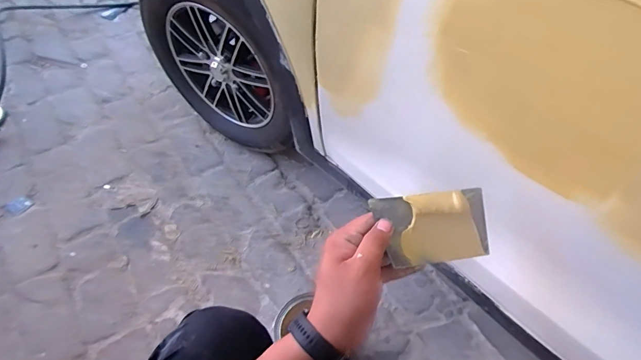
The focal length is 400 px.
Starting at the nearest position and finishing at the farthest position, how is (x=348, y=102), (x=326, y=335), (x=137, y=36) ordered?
1. (x=326, y=335)
2. (x=348, y=102)
3. (x=137, y=36)

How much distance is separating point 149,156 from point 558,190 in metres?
1.09

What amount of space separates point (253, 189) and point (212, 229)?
0.540ft

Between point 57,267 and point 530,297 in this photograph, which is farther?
point 57,267

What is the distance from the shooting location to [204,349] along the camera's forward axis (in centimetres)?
43.6

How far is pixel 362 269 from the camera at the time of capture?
366mm

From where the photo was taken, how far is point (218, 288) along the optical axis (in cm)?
98.1

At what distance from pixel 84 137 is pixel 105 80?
9.66 inches

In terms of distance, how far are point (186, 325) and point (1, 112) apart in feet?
4.01

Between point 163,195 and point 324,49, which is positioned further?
point 163,195

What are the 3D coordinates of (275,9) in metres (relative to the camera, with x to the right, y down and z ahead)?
(-0.072, -0.276, 0.660)

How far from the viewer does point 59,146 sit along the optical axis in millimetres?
1266

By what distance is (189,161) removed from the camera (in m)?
1.21

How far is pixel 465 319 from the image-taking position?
3.115 feet

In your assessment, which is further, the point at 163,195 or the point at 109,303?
the point at 163,195

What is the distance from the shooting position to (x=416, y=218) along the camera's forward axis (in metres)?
0.42

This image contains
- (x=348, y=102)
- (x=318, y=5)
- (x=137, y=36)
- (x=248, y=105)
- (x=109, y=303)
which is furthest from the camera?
(x=137, y=36)

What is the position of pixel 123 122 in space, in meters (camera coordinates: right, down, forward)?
(-0.632, -0.184, 1.306)

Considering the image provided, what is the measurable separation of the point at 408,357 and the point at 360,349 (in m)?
0.11

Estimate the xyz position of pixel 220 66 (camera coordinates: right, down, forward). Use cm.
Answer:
(-25.2, -28.8, 103.2)

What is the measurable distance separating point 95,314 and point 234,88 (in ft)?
2.12

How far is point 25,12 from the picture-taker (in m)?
1.59

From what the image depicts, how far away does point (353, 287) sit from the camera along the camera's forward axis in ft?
1.18
